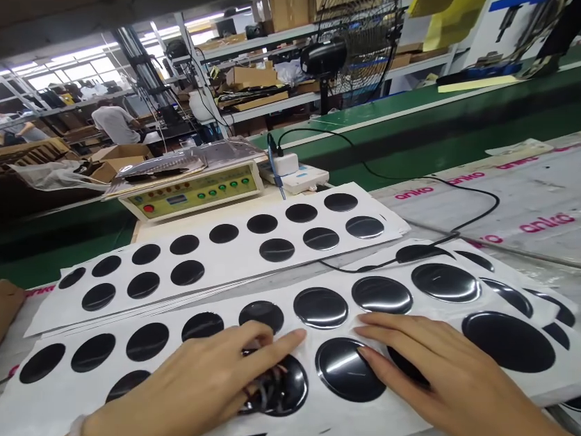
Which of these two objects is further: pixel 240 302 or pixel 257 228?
pixel 257 228

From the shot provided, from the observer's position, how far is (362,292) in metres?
0.26

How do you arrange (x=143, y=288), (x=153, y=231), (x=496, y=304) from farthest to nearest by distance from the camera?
(x=153, y=231) > (x=143, y=288) > (x=496, y=304)

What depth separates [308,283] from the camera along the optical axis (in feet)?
0.87

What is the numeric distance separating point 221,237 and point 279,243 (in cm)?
9.3

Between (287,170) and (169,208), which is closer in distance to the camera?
(169,208)

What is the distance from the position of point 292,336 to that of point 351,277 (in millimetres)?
119

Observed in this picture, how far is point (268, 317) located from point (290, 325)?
0.03 m

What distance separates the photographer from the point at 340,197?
38.0 centimetres

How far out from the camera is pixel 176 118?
1.78m

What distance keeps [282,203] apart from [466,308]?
0.923 ft

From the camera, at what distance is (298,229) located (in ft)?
1.10

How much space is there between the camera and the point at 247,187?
1.382 ft

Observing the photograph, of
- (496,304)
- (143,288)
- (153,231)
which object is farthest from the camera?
(153,231)

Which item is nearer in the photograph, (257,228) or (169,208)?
(257,228)

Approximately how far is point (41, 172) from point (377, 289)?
0.94 metres

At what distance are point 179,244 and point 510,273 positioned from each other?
413mm

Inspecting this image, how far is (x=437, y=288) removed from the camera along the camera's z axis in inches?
10.02

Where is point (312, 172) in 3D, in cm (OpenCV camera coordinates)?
(4.1, -11.9, 45.4)

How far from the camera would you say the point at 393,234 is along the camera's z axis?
33.0 centimetres

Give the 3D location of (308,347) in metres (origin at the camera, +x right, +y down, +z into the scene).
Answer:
(0.017, 0.166, 0.206)

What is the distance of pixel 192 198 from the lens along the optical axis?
393 mm

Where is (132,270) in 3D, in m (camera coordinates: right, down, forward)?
(-0.240, 0.105, 0.287)
